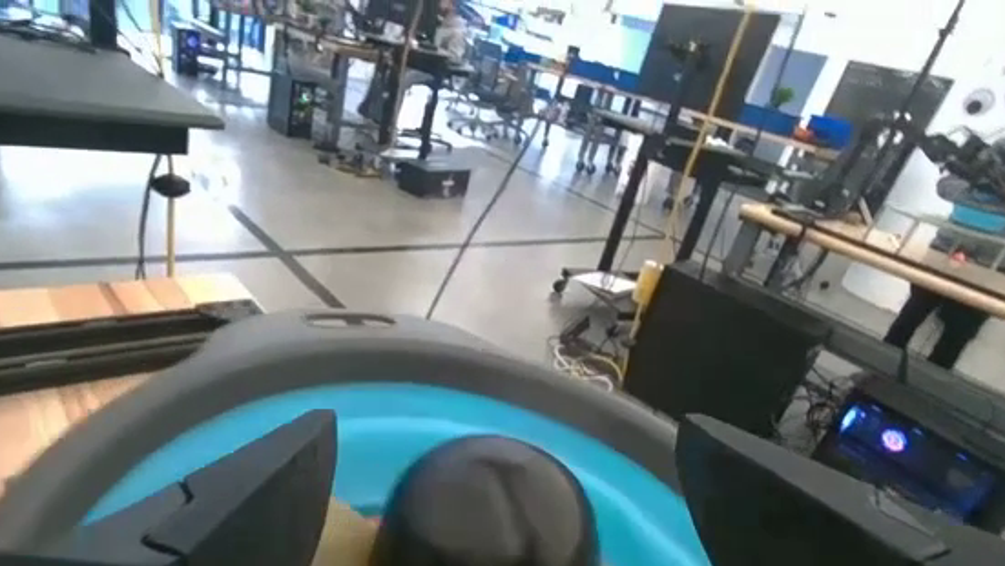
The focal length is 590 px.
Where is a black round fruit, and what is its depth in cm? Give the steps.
Position in the image: (484, 512)
Edge pixels: (384, 513), (598, 556)
Span in the image = sqrt((598 - 384)^2 + (556 - 513)^2) = 218 px
Physical span ≈ 5.1 cm
Depth = focal length * physical span / span in the image = 590 * 5.1 / 218 = 13.8 cm
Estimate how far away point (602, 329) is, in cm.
295.3
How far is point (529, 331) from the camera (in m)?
2.782
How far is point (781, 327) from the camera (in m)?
2.000
